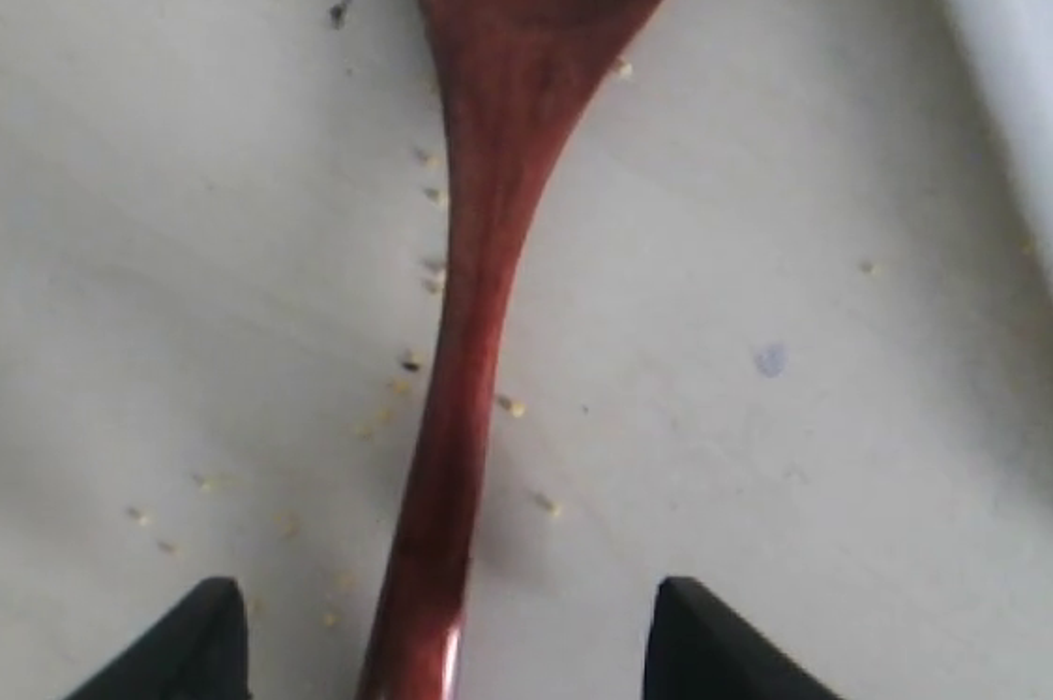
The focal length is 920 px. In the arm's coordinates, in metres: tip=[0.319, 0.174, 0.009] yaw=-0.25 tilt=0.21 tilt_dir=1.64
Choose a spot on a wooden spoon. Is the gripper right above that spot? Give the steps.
Wooden spoon: at (525, 55)
Going straight down, the gripper lands at: (453, 605)
Error right in the picture ~ 0.006 m
Error up in the picture ~ 0.076 m
Picture right, in the arm's axes = (cos(yaw), sin(yaw)) = (cos(-0.25), sin(-0.25)) = (0.969, -0.247)
Picture up, in the arm's axes = (-sin(yaw), cos(yaw)) = (0.247, 0.969)
Move = error right * picture right + error up * picture up = 0.006 * (0.969, -0.247) + 0.076 * (0.247, 0.969) = (0.025, 0.072) m
Target = tip + move = (0.319, 0.174) + (0.025, 0.072) = (0.344, 0.246) m
Length of the move = sqrt(0.025**2 + 0.072**2) = 0.076 m
Lined up (within 0.02 m)? 0.076 >= 0.02, so no
